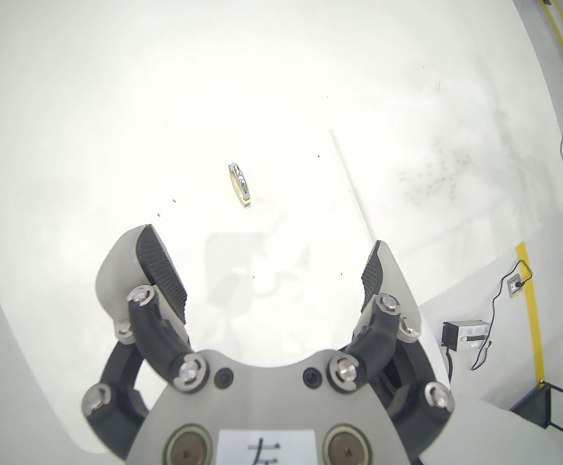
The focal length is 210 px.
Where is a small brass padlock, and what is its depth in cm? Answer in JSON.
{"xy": [239, 185], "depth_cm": 23.0}
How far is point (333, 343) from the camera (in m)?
0.288
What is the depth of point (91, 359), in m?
0.231
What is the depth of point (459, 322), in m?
1.117
